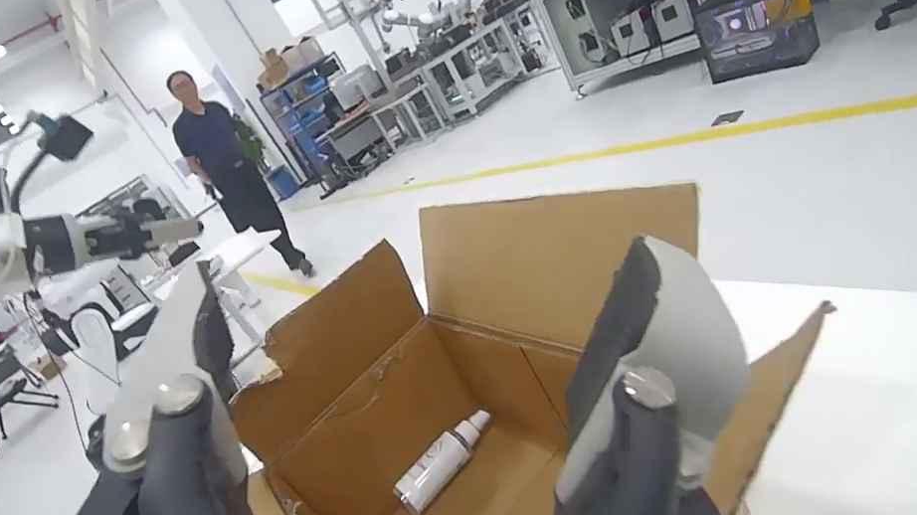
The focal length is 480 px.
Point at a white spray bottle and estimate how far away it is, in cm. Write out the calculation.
Location: (443, 465)
Edge pixels: (403, 504), (487, 412)
Size in the image = √((487 − 403)² + (504 − 412)²) = 125 px
True size ≈ 13.5 cm
Depth = focal length × true size ÷ size in the image = 480 × 13.5 ÷ 125 = 51.8 cm
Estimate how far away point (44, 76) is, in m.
6.601
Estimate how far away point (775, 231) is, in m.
1.439
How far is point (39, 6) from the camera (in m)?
6.295
